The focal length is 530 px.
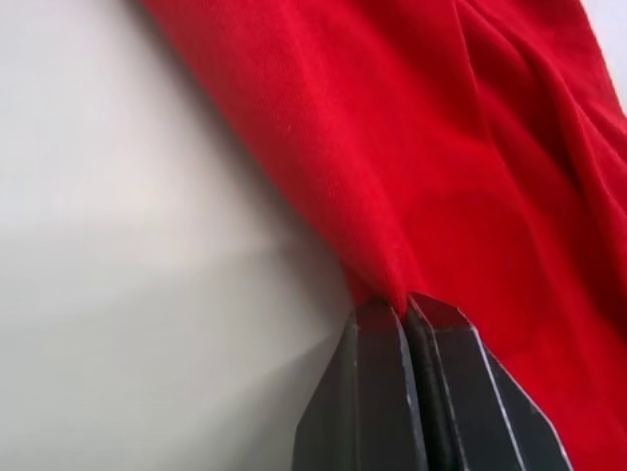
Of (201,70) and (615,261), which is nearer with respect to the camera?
(201,70)

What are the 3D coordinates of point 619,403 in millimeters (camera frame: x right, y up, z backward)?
(78, -42, -126)

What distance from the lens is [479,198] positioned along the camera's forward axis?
12.4 centimetres

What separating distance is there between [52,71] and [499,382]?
0.087m

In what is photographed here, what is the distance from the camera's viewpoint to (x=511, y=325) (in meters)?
0.119

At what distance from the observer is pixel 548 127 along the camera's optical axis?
0.463 ft

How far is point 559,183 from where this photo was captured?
5.39 inches

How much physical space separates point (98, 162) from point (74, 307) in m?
0.025

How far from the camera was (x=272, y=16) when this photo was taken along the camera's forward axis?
0.320 feet

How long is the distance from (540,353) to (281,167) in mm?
76

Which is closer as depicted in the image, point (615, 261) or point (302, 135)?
point (302, 135)

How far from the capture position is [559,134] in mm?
141

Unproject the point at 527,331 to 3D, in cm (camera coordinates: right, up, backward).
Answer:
(5.0, -2.3, -12.0)

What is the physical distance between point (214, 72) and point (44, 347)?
5.3 centimetres

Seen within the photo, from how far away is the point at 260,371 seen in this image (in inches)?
3.57

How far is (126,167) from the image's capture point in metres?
0.092

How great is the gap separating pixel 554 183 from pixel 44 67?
0.119m

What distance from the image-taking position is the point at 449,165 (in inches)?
4.88

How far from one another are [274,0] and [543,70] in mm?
81

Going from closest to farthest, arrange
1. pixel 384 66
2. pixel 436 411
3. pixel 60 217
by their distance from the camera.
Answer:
pixel 436 411 < pixel 60 217 < pixel 384 66

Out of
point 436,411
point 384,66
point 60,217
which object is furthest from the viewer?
point 384,66

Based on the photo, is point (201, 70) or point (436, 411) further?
point (201, 70)

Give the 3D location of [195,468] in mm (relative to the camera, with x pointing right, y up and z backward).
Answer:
(-18, -37, -81)
